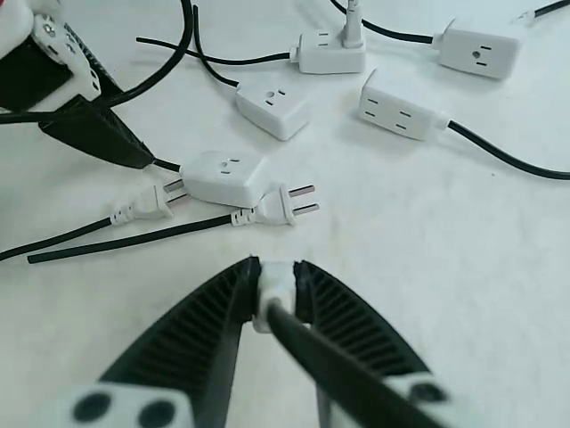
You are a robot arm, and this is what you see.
Estimate the distance between the camera and pixel 433,198.
Answer:
0.228 metres
Find the distance between the white plug at pixel 274,290 and the camera.
Answer:
0.119 metres
Please tell me whether pixel 546,218 or pixel 303,309 is farther from the camera.
Answer:
pixel 546,218
